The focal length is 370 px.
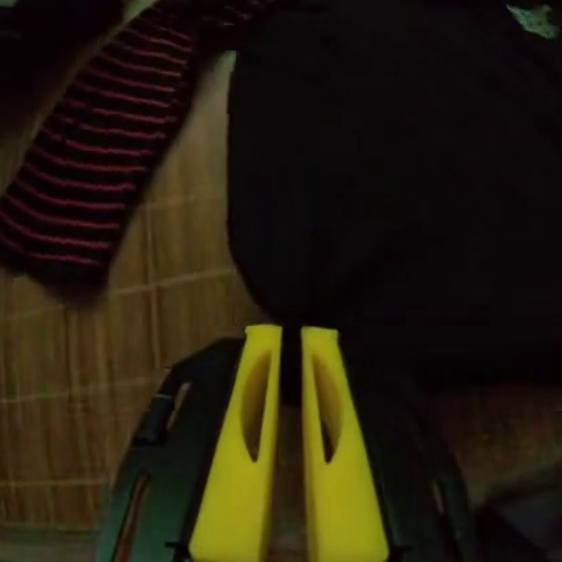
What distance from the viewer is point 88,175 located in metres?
0.380

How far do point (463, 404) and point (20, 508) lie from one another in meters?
0.438

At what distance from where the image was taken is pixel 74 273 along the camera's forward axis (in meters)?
0.338

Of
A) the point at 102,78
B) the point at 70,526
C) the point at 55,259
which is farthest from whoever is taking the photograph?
the point at 102,78

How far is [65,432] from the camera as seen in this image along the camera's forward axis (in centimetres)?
29.3

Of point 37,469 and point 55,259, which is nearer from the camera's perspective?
point 37,469

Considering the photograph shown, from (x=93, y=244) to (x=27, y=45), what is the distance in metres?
0.360

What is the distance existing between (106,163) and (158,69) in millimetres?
142

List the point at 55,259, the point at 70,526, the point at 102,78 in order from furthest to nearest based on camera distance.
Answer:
the point at 102,78, the point at 55,259, the point at 70,526

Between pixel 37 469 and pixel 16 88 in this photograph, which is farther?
pixel 16 88

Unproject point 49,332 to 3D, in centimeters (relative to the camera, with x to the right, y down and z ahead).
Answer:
(-23.0, 4.4, 32.8)

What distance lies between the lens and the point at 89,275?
0.337 m

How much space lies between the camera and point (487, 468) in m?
0.272

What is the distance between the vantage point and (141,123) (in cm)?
39.6

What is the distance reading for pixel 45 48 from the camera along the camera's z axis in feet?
1.405

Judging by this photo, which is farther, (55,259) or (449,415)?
(55,259)

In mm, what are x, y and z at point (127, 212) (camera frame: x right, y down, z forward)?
(-155, -73, 362)

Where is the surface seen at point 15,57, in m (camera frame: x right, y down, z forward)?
(-0.382, -0.343, 0.415)

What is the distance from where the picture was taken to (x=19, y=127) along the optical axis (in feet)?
1.399

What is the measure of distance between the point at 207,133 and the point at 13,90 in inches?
14.25

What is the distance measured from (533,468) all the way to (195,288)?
1.168ft

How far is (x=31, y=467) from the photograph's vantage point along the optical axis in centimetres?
28.4

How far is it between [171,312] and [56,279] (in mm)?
137
